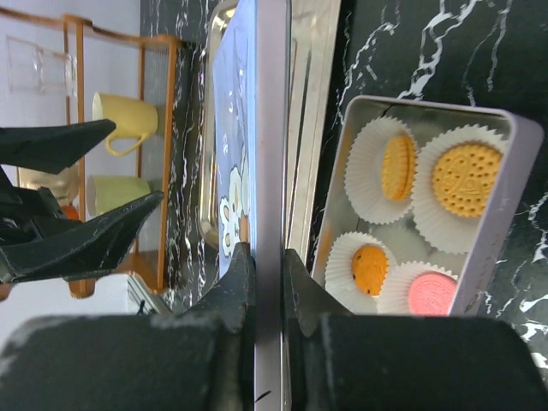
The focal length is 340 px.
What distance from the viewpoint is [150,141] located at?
0.703 m

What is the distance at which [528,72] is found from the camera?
205mm

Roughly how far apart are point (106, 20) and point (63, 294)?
69.4cm

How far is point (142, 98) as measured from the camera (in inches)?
28.28

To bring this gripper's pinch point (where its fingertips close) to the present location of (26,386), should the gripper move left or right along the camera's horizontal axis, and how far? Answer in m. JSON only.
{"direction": "left", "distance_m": 0.020}

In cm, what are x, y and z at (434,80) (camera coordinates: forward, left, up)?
(25.0, -11.8, 9.7)

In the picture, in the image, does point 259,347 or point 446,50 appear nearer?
point 259,347

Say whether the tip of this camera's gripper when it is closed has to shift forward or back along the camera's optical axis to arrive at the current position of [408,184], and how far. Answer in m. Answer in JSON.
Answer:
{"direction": "forward", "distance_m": 0.089}

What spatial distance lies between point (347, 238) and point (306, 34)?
218 millimetres

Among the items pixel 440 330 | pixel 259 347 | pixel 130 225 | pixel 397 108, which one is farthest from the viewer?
pixel 130 225

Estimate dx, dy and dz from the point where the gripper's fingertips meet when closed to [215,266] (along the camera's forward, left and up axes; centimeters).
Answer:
(39.4, 9.9, -7.4)

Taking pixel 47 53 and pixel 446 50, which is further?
pixel 47 53

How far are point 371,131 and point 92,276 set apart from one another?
25.6 centimetres

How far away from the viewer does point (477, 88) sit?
228 millimetres

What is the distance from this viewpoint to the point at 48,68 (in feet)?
1.725

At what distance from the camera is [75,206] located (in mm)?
616

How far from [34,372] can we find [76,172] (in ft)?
2.094

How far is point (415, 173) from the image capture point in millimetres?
233

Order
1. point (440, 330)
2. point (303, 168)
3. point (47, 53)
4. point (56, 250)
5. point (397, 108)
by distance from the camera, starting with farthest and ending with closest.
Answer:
point (47, 53) → point (303, 168) → point (397, 108) → point (56, 250) → point (440, 330)

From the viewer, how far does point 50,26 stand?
539mm

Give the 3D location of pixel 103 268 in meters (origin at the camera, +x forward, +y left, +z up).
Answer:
(0.279, 0.146, -0.050)

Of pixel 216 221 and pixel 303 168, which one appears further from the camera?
pixel 216 221

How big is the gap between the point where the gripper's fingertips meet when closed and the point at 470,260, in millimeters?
122

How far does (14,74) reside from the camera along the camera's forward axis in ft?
1.691

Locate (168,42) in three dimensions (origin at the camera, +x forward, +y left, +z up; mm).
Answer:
(560, 184, 281)

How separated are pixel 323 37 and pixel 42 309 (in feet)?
3.078

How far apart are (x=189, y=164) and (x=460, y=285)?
0.492m
